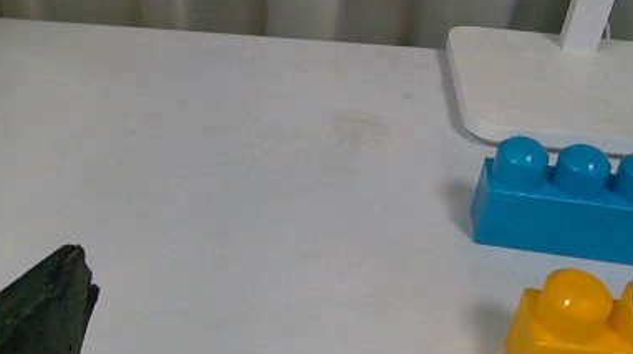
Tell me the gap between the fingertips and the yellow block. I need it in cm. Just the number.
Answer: 19.9
